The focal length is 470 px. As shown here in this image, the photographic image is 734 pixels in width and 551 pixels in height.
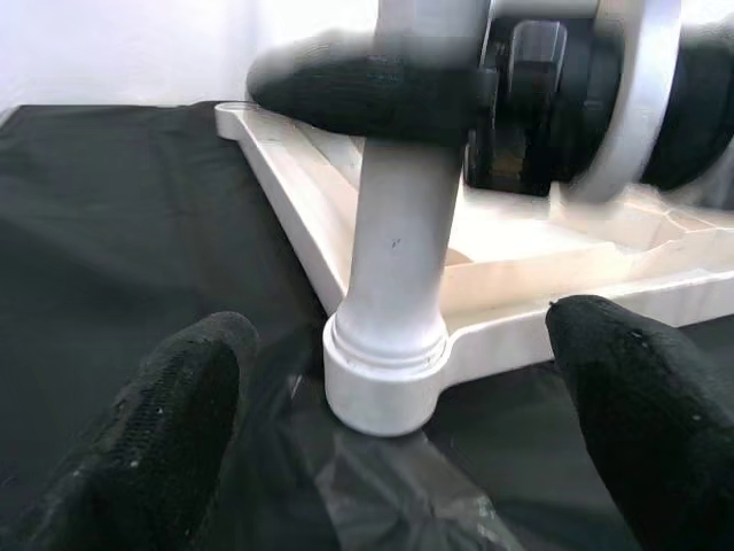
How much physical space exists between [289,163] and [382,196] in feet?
0.946

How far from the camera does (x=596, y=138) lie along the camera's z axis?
0.360 ft

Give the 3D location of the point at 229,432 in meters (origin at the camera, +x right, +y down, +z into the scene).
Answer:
(-0.025, 0.028, 0.084)

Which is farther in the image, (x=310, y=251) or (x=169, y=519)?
(x=310, y=251)

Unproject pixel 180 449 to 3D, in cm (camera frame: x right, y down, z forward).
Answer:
(-2.7, 2.5, 6.6)

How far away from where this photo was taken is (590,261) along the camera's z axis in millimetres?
253

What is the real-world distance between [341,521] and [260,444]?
0.141ft

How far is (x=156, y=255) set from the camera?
29.5cm

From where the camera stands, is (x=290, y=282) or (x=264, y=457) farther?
(x=290, y=282)

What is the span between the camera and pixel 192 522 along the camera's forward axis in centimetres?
6.8

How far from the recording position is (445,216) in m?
0.155

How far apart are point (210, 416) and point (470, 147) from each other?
3.54 inches

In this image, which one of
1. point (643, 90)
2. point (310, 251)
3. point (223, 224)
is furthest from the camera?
point (223, 224)

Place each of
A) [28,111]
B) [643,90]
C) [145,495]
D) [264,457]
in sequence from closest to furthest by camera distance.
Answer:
[145,495], [643,90], [264,457], [28,111]

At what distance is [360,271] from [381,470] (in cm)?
7.3

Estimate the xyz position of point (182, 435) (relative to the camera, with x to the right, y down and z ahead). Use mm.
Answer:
(-27, 23, 66)

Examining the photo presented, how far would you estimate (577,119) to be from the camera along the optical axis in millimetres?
108

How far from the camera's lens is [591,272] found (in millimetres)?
256

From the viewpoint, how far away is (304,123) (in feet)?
0.433

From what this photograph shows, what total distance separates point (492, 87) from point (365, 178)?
0.054 m

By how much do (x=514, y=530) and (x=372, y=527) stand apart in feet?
0.157

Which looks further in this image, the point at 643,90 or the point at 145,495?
the point at 643,90

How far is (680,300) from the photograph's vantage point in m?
0.233
